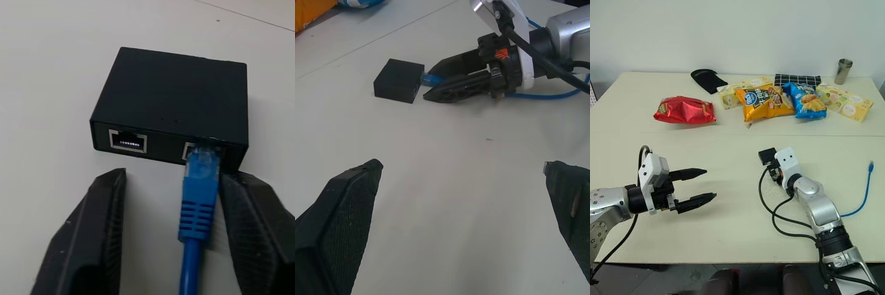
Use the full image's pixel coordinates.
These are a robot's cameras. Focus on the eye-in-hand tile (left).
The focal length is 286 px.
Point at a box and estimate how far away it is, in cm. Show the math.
Location: (175, 101)
Endpoints: (99, 98), (248, 118)
Apparent span = sqrt((248 - 99)^2 + (118 - 98)^2) = 150 px
Physical span: about 5.2 cm
Distance = focal length * physical span / apparent span = 286 * 5.2 / 150 = 9.9 cm
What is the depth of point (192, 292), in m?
0.079
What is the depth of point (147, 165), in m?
0.109
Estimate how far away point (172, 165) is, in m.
0.109
